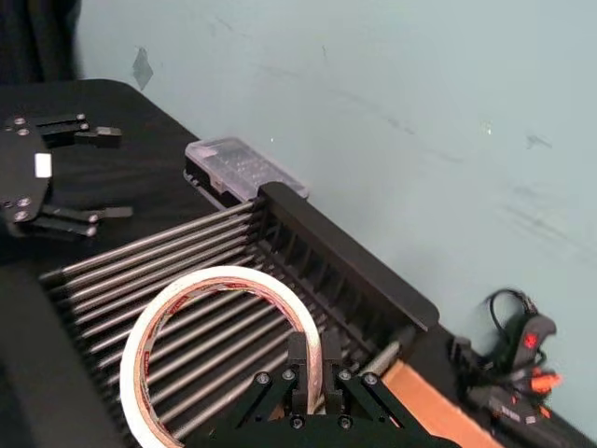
Distance from camera: which is greater, pixel <241, 344> or pixel <178, 131>? Answer in a sentence. Of pixel <241, 344> and pixel <178, 131>, the one sitting further away is pixel <178, 131>.
Distance from camera: which is greater, pixel <387, 245> or pixel <185, 416>? Answer in a sentence. Of pixel <387, 245> and pixel <185, 416>, the one sitting further away is pixel <387, 245>.
Distance from camera: which is greater, pixel <406, 76> or pixel <357, 163>? Answer in a sentence. Of pixel <406, 76> and pixel <357, 163>, the one sitting further away is pixel <357, 163>.
What's the z-distance of pixel <346, 16> from the camera? Answer in a sentence. The distance from the camera to pixel <346, 16> is 376 mm.
Distance from pixel <178, 131> to pixel <406, 76>? Answer in a sentence. Between pixel <406, 76> and pixel <178, 131>, the distance is 413 mm.
